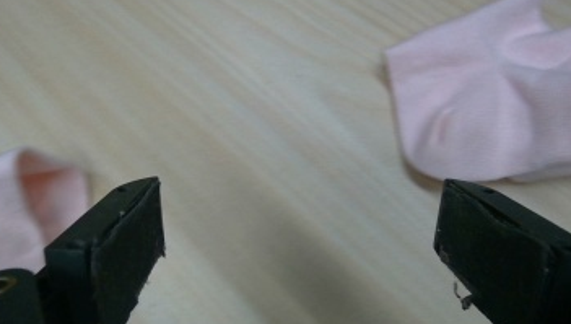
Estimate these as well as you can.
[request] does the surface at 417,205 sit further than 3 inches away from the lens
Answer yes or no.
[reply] Yes
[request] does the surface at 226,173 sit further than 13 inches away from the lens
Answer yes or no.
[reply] No
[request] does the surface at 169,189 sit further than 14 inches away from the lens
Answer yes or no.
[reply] No
